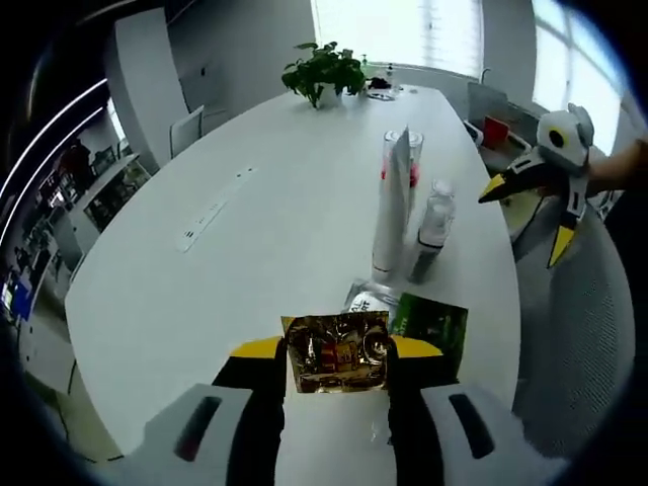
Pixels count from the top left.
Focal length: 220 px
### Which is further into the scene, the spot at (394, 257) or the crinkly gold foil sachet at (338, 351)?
the spot at (394, 257)

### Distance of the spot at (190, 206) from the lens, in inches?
17.7 in

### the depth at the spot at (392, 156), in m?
0.128 m

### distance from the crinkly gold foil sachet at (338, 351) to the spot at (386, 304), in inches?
6.0 in

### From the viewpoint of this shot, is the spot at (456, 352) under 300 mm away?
yes

